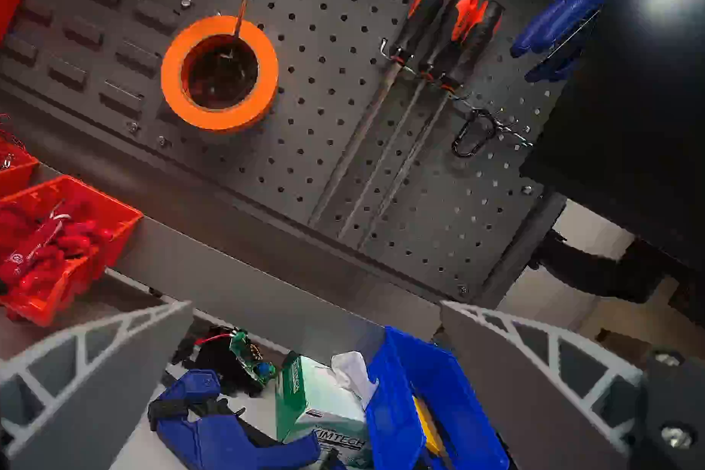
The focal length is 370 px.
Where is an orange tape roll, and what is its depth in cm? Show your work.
Position in the image: (217, 78)
Endpoints: (160, 74), (278, 74)
Apparent span = 278 − 160 = 118 px
Actual span ≈ 11.7 cm
Depth = focal length × actual span / apparent span = 370 × 11.7 / 118 = 36.7 cm
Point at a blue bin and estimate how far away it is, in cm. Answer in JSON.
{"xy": [447, 397], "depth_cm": 43.0}
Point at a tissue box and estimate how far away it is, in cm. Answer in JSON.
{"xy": [311, 403], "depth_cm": 39.3}
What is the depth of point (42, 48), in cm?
38.8
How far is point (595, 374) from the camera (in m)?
0.06
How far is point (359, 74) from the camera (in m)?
0.41
